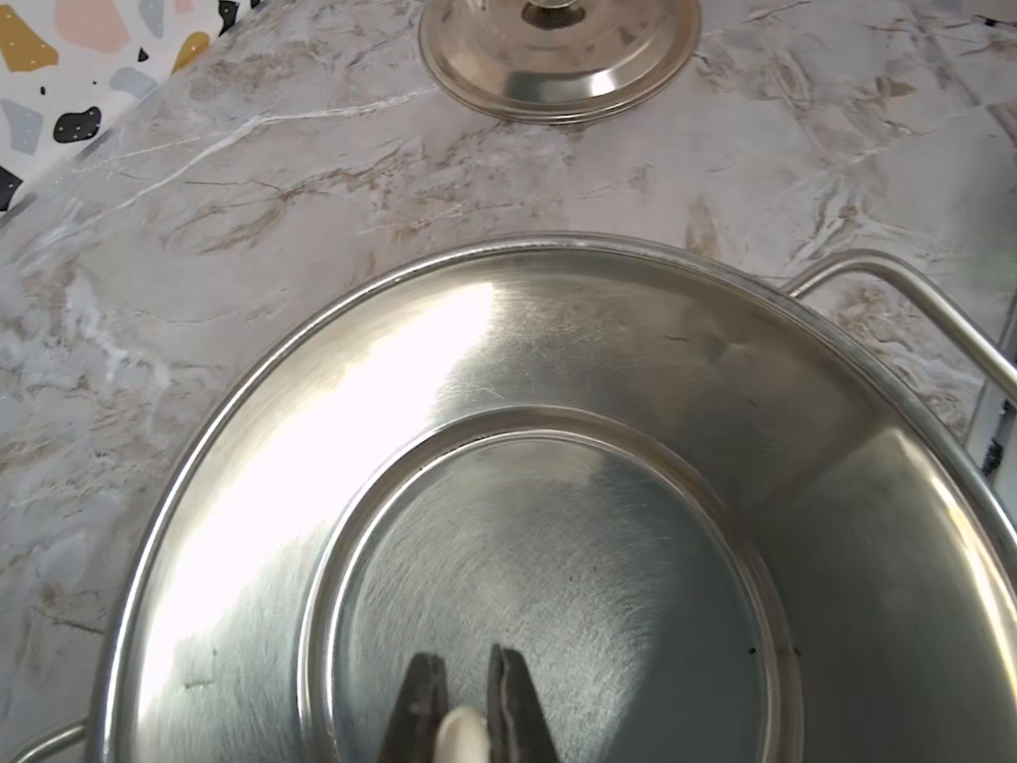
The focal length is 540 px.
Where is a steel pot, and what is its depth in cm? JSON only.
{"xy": [568, 448], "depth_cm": 33.8}
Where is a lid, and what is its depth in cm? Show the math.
Location: (562, 25)
Edge pixels: (419, 28), (699, 28)
Span in the image = 699 − 419 = 280 px
Real span ≈ 26.0 cm
Distance = focal length × real span ÷ span in the image = 540 × 26.0 ÷ 280 = 50.1 cm
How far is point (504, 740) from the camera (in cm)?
7.5
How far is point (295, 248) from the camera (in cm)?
42.8
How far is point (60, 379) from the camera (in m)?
0.397
